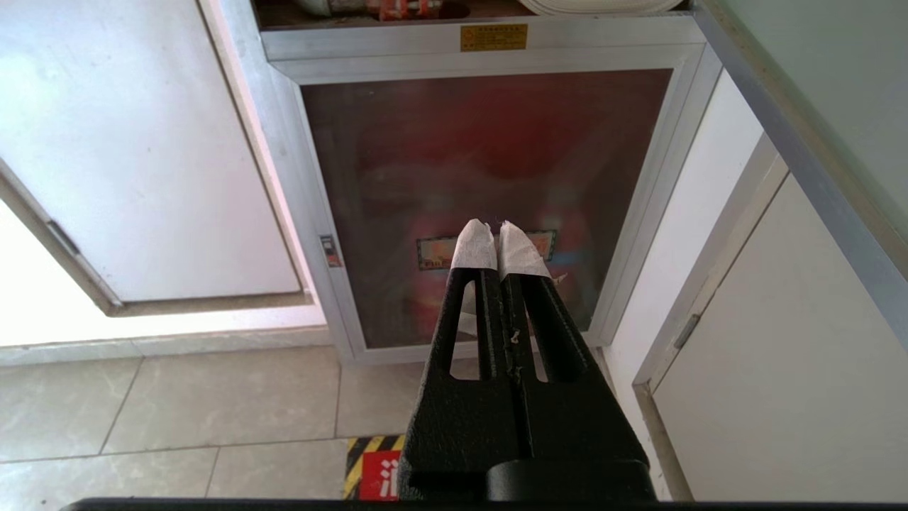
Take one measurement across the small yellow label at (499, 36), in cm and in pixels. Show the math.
Actual size ≈ 9.0 cm
Edges: (461, 38), (526, 36)
Size in the image = √((526 - 461)² + (38 - 36)²) = 65 px
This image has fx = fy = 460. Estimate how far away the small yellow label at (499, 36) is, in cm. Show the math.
Distance from the camera = focal length × actual size / size in the image = 460 × 9.0 / 65 = 63.7 cm
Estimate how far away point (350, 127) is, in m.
0.71
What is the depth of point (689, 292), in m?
0.84
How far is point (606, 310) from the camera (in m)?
1.12
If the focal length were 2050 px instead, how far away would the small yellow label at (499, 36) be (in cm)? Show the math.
Distance from the camera = focal length × actual size / size in the image = 2050 × 9.0 / 65 = 283.8 cm
